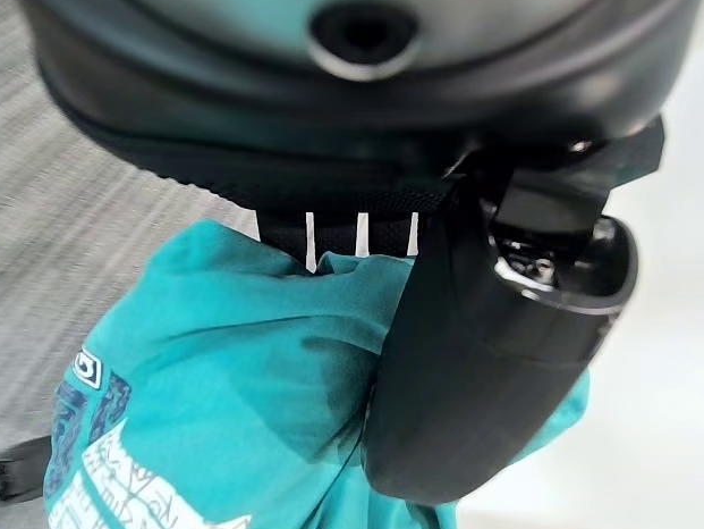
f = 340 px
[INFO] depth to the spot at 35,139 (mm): 567
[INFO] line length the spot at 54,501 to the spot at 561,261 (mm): 170
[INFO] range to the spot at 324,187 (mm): 80
